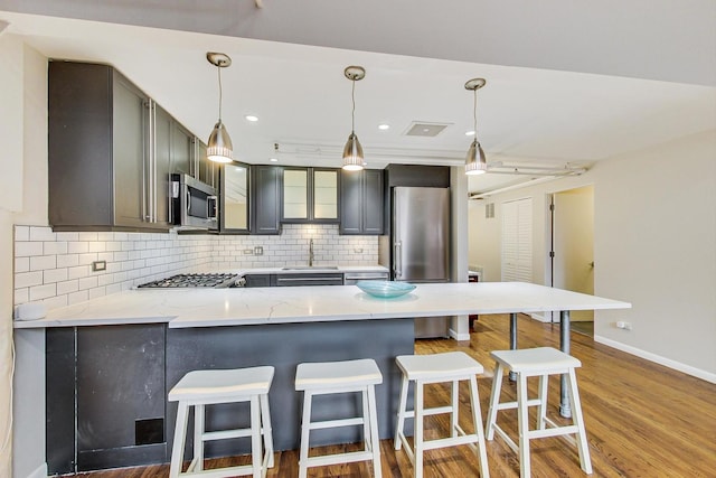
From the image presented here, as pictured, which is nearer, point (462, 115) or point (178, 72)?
point (178, 72)

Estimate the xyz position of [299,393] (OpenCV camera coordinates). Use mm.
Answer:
(-371, 975, 1888)

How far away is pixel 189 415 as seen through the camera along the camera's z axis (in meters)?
1.79

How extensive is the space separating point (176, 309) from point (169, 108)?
5.09 feet

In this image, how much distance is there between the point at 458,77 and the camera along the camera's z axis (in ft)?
6.00

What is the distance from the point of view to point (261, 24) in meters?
1.33

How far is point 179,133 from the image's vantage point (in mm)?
2551

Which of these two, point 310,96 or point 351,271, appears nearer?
point 310,96

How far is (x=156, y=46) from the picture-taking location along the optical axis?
59.7 inches

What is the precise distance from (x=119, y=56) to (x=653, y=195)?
4769 millimetres

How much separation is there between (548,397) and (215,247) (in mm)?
4141

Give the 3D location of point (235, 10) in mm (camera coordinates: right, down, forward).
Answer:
(-539, -1005, 1315)

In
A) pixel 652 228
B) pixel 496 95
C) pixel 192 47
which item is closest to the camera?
pixel 192 47

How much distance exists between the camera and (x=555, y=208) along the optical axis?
15.4ft

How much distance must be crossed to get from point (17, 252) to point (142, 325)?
67 cm

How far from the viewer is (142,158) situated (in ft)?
6.61

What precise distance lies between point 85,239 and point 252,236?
2.34 metres

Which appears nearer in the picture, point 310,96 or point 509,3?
point 509,3

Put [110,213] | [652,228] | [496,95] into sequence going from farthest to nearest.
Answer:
[652,228], [496,95], [110,213]

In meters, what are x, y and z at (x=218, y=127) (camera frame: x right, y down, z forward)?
(-0.84, -0.68, 1.81)

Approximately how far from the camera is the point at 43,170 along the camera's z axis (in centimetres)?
164

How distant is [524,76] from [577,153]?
8.19 ft

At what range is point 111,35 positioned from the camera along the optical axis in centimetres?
131
